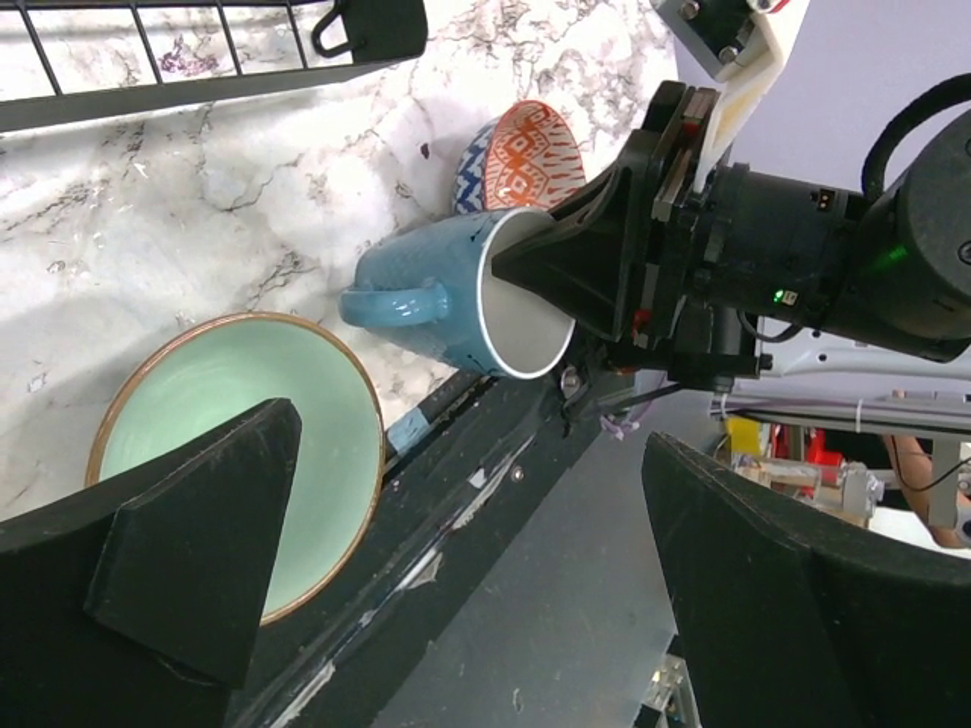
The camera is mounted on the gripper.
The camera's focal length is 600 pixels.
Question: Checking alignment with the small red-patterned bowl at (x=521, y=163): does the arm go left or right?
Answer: right

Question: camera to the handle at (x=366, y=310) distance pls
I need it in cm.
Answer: 24.7

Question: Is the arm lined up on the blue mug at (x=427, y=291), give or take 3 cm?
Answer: No.

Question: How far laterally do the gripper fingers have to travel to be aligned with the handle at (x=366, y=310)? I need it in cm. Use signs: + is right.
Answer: -4.5

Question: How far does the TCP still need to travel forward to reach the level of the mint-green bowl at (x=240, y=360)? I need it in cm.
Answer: 7.6

